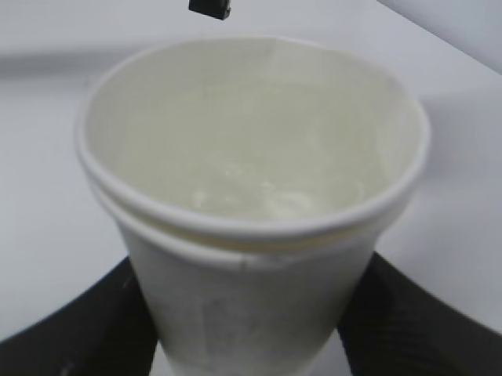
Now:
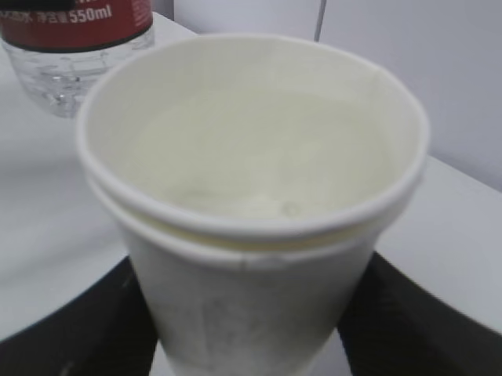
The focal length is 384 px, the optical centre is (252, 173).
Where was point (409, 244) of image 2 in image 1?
out of view
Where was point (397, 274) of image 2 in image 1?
on the gripper
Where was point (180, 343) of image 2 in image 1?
on the gripper
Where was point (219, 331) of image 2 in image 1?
moved
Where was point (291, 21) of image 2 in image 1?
out of view
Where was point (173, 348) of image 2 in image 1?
on the gripper
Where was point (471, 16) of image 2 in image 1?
out of view
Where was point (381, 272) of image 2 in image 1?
on the gripper
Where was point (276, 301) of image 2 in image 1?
on the gripper
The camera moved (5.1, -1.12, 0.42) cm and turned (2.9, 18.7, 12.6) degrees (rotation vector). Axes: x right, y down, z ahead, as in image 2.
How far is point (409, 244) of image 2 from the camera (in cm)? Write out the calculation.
In image 1: out of view, so can't triangulate
Depth ≈ 26.5 cm
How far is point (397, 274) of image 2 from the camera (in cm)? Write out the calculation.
In image 1: it moves with the camera, so can't triangulate
Depth ≈ 9.2 cm
